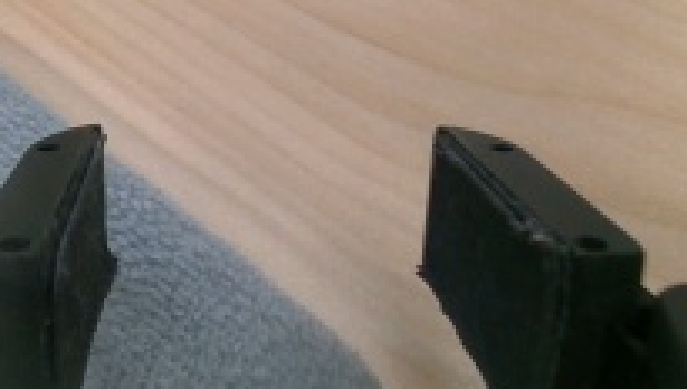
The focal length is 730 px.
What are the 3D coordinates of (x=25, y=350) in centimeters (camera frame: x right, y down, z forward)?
(-3.1, 1.5, 6.8)

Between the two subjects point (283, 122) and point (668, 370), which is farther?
point (283, 122)

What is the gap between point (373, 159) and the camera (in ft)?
0.491

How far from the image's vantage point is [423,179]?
0.148m

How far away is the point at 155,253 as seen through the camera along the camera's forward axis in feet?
0.391

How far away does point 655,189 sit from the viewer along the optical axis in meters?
0.149

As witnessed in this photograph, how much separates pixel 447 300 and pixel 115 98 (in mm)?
88

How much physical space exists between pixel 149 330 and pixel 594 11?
4.63 inches

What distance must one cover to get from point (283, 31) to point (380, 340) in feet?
0.232

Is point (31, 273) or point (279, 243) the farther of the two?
point (279, 243)

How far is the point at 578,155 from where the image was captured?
15.1cm

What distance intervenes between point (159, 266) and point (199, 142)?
0.129 feet

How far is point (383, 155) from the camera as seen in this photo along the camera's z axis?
0.150m

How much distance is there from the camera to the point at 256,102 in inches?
6.07

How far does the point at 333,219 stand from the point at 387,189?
0.040 ft

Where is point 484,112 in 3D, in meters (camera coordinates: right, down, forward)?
(0.028, -0.017, 0.155)

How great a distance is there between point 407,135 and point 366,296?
3.5 cm

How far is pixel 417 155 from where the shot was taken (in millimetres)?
150

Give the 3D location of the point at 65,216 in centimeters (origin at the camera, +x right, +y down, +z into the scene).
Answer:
(-3.0, 0.3, 7.6)

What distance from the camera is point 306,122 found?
0.500 ft

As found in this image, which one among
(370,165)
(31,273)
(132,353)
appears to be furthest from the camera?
(370,165)

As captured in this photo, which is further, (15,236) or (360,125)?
(360,125)

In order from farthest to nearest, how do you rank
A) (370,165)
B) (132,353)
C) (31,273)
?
(370,165) > (132,353) > (31,273)
